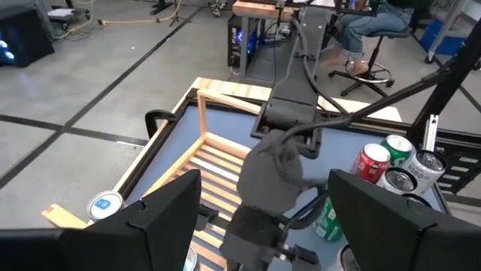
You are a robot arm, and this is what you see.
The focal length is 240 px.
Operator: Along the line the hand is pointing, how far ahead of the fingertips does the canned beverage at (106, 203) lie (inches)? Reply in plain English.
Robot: Along where the gripper points, the separation between its tips and the canned beverage at (106, 203) is 9.0in.
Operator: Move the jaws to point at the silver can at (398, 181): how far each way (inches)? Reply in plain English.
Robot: To point right at the silver can at (398, 181), I need to shift 10.7in right and 6.6in down.
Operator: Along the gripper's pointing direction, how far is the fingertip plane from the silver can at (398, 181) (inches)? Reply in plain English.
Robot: In the pointing direction, the distance still to close between the jaws and the silver can at (398, 181) is 11.3in.
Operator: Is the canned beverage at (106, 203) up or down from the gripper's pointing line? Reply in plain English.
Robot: In the end effector's frame, pointing straight at the canned beverage at (106, 203) requires the gripper to move down.
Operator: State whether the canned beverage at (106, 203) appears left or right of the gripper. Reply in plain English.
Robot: To bring the tool in line with the canned beverage at (106, 203), nudge it left.
